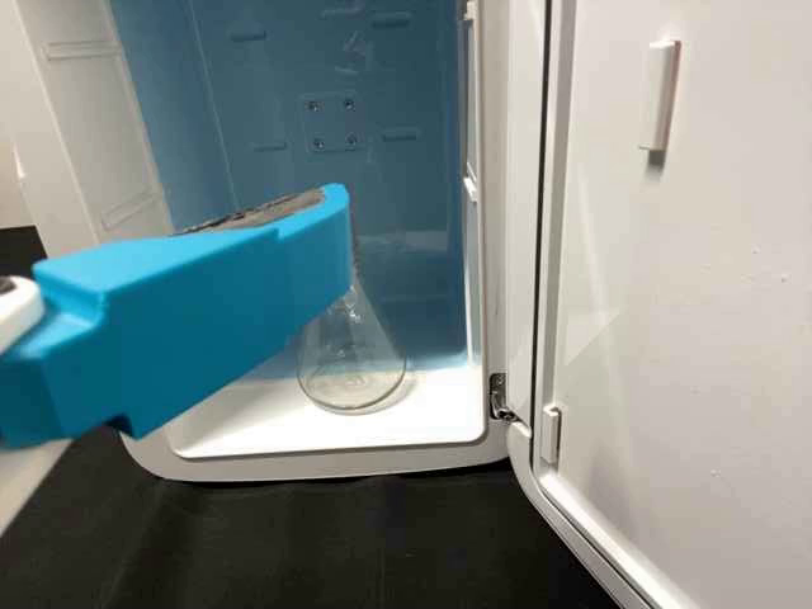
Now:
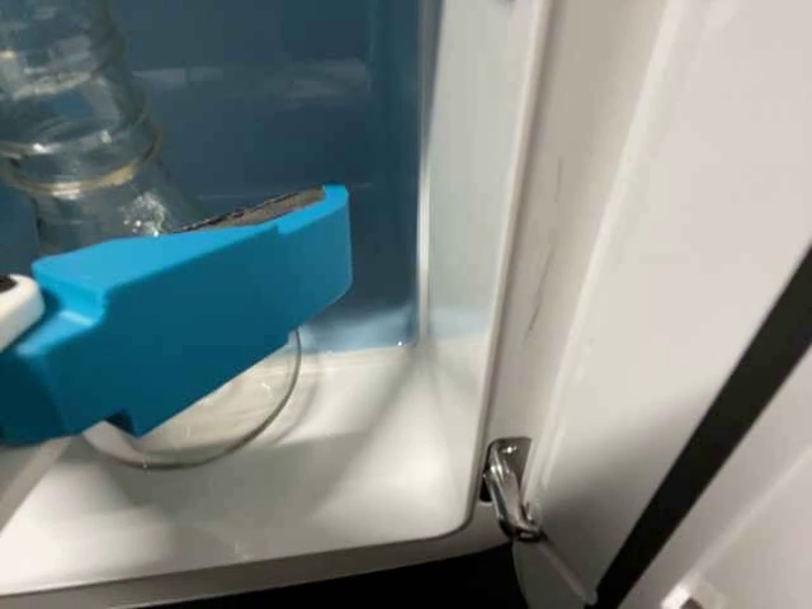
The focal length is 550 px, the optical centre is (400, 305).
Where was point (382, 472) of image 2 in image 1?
[445, 417]
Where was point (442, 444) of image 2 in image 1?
[476, 403]
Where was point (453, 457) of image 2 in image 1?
[479, 400]
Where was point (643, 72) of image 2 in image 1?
[511, 225]
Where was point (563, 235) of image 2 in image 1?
[502, 275]
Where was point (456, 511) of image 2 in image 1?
[480, 428]
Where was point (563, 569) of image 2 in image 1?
[521, 428]
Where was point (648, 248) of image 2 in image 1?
[518, 272]
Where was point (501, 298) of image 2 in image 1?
[485, 300]
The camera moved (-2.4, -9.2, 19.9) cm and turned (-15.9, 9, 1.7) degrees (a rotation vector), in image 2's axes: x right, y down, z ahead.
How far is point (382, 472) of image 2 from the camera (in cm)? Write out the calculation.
In image 1: (445, 417)
Lens distortion: small
With the camera's turn undone = (445, 417) rotated by (15.9, -9, -1.7) degrees = (359, 262)
Disparity in y = 262 - 472 = -210 px
Pixels from centre = 262 - 305 = -43 px
Depth = (focal length · move down - pixels from centre · move ahead) / disparity = (550 · (-9.2) - (-43) · 19.9) / (-210) = (-5060 - (-855.7)) / (-210) = -4204.3 / (-210) = 20.0 cm
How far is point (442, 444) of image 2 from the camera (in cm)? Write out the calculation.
In image 1: (476, 403)
Lens distortion: small
With the camera's turn undone = (476, 403) rotated by (15.9, -9, -1.7) degrees = (389, 248)
Disparity in y = 248 - 444 = -196 px
Pixels from centre = 248 - 305 = -57 px
Depth = (focal length · move down - pixels from centre · move ahead) / disparity = (550 · (-9.2) - (-57) · 19.9) / (-196) = (-5060 - (-1134.3)) / (-196) = -3925.7 / (-196) = 20.0 cm
